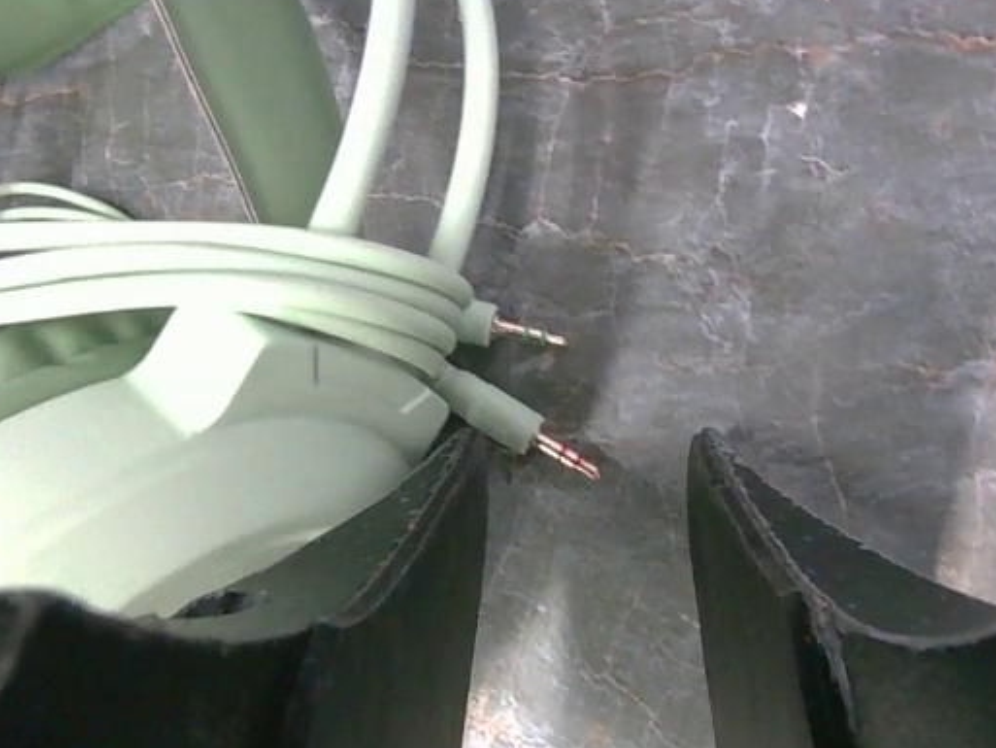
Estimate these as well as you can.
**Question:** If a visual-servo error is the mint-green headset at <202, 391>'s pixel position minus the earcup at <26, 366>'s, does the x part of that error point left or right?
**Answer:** right

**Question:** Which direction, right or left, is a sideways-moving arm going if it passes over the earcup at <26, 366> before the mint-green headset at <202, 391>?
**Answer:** right

